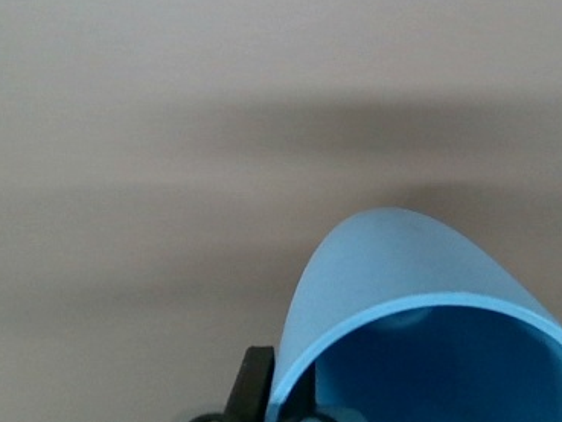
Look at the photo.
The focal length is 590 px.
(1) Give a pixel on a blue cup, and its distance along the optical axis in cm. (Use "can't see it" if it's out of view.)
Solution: 437,374, 21.4 centimetres
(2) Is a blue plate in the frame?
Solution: no
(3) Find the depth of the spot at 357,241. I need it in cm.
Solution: 19.0 centimetres
